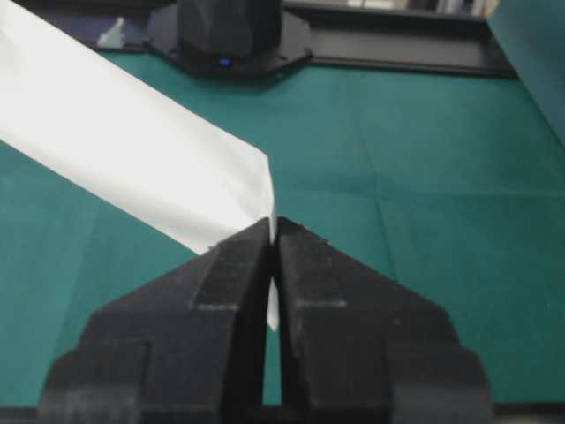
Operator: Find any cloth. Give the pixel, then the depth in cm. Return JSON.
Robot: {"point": [424, 132], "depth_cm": 42.8}
